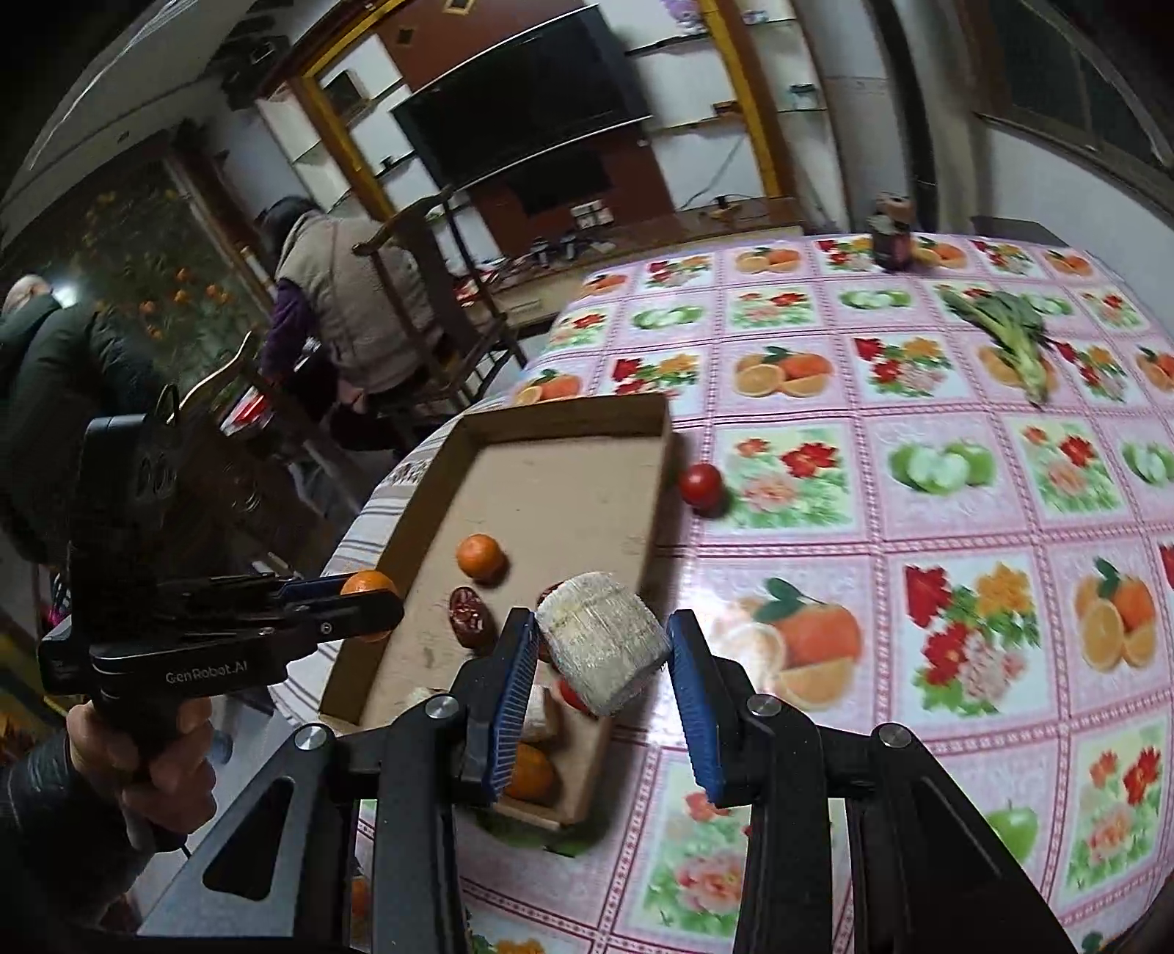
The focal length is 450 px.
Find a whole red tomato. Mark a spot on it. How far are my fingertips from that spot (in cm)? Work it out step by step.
Where the fingertips would meet: at (602, 629), depth ≈ 12.9 cm
Whole red tomato: at (703, 488), depth ≈ 29.5 cm
Ahead = object depth - fingertip depth = 29.5 - 12.9 = 16.6 cm
Right of the fingertips ≈ 6.8 cm
Down from the fingertips ≈ -4.7 cm
Straight-line distance = sqrt(ahead^2 + right^2 + down^2) = sqrt(16.6^2 + 6.8^2 + (-4.7)^2) = 18.5 cm
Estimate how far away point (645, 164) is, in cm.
185.9
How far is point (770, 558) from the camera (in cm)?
27.0
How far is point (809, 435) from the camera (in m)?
0.316
